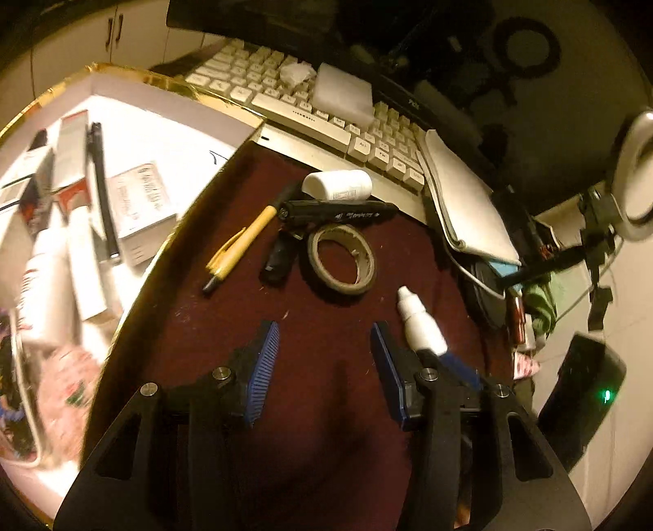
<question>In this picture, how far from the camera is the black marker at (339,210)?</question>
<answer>approx. 17.3 cm</answer>
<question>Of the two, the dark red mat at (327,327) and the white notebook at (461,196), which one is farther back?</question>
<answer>the white notebook</answer>
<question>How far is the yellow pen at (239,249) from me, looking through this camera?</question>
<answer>approx. 15.0 cm</answer>
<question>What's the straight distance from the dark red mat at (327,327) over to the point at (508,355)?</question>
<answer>approx. 27.3 cm</answer>
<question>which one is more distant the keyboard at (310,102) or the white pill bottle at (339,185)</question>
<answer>the keyboard</answer>
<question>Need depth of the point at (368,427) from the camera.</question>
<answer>approx. 14.6 cm</answer>
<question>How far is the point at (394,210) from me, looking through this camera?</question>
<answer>approx. 22.8 cm</answer>
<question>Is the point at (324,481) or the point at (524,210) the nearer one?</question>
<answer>the point at (324,481)</answer>
